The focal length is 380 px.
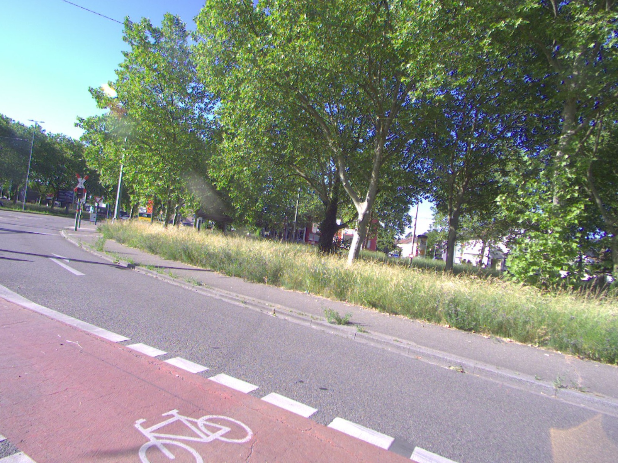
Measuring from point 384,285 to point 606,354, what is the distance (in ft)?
15.5

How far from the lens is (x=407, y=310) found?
29.2ft

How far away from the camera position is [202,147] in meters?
29.2

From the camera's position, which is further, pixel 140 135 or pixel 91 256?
pixel 140 135

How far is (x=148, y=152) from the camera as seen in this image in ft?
74.3

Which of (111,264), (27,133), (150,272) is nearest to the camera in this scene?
(150,272)

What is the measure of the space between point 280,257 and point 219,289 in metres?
2.77

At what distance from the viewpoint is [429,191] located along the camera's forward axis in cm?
3590

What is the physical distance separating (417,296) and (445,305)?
631 millimetres

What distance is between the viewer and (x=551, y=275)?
12299mm

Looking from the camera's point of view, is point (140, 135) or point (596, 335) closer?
point (596, 335)

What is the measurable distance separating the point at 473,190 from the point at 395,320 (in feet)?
97.4

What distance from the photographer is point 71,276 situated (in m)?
9.08

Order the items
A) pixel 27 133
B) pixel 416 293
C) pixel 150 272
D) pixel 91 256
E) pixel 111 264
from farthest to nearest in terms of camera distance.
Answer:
pixel 27 133
pixel 91 256
pixel 111 264
pixel 150 272
pixel 416 293

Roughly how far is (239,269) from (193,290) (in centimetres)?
259

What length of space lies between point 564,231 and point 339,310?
8.08 m

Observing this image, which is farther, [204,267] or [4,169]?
[4,169]

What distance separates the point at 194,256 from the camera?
46.1 feet

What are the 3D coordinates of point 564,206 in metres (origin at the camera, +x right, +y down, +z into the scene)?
(8.47, -0.79, 13.19)

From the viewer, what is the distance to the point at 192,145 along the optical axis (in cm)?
2637

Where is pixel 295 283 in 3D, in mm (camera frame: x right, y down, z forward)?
(-411, 1473, 11156)

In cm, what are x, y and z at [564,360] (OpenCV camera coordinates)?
(434, 212, 669)

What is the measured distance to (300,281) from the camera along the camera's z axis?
11.3 metres
